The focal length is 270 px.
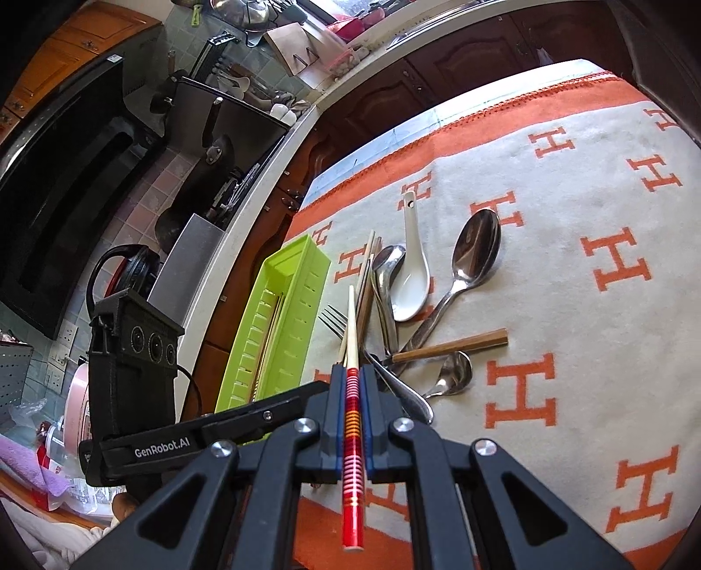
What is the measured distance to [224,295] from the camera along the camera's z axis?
0.49 metres

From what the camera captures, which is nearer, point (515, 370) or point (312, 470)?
point (312, 470)

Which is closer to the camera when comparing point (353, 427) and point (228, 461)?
point (228, 461)

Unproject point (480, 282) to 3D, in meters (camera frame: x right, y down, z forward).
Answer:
(0.098, -0.015, 0.186)

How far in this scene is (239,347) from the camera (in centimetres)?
34.3

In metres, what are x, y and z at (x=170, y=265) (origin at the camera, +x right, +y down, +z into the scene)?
(-0.362, -0.073, 0.444)

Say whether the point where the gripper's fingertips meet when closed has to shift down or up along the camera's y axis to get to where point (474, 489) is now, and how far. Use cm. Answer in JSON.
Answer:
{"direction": "down", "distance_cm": 1.7}

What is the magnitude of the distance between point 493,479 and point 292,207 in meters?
0.68

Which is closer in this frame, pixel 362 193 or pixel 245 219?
pixel 362 193

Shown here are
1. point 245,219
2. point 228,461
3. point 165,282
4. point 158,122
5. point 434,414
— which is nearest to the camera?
point 228,461

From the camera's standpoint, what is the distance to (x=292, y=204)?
2.093 feet

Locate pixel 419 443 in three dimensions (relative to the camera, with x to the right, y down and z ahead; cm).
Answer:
(2.0, 4.2, 7.0)

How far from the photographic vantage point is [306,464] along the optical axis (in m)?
0.07

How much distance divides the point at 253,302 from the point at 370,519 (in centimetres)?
31.6

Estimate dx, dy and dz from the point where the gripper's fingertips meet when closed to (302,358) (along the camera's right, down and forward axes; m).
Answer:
(-0.055, 0.025, 0.160)

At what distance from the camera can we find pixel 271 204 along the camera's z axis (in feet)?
1.94

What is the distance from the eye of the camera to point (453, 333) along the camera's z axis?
7.25 inches

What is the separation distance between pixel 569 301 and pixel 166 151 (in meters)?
1.34

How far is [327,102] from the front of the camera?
2.334 feet

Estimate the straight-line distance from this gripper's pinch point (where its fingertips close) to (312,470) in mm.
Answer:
66

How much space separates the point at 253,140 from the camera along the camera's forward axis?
0.80 meters

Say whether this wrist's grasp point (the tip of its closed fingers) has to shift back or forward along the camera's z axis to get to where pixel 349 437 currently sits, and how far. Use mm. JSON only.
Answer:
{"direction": "back", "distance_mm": 45}

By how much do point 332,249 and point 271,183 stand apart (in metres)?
0.34

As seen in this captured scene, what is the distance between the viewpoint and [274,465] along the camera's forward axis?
0.06m

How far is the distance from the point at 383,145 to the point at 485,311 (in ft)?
1.26

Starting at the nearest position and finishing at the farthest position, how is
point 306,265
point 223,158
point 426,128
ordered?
point 306,265 → point 426,128 → point 223,158

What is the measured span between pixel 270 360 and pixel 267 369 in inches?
0.41
